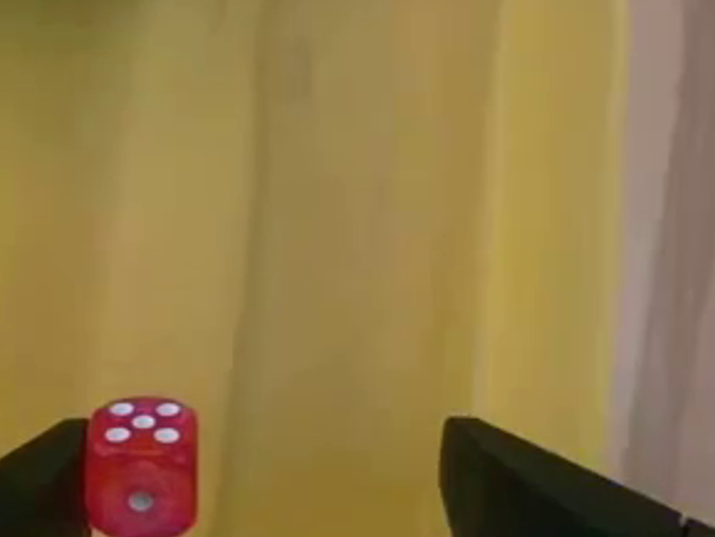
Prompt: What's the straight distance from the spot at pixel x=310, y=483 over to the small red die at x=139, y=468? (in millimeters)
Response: 108

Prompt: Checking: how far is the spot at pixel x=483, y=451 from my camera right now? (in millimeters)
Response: 97

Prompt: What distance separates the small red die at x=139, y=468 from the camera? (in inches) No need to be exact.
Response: 4

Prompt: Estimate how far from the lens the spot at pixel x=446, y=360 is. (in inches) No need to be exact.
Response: 8

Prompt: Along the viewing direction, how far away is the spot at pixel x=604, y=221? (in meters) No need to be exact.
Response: 0.21

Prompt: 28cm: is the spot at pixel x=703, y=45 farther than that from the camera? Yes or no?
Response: no

